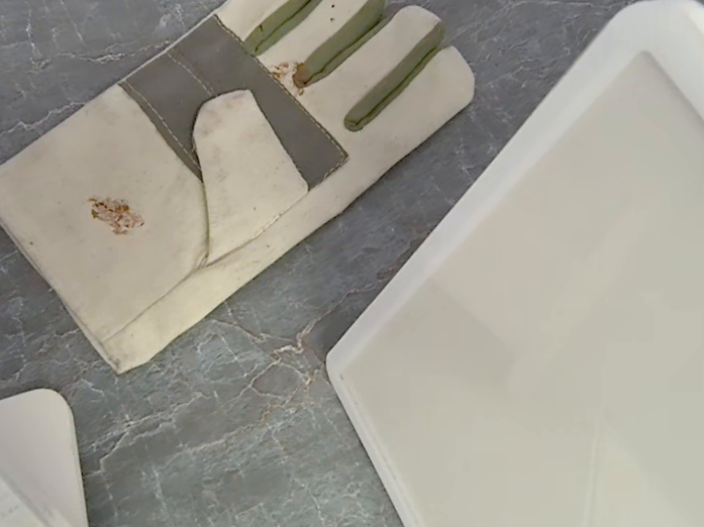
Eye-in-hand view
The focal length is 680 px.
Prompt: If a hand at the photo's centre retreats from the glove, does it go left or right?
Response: right

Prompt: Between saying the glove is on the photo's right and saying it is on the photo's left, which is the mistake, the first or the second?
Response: the first

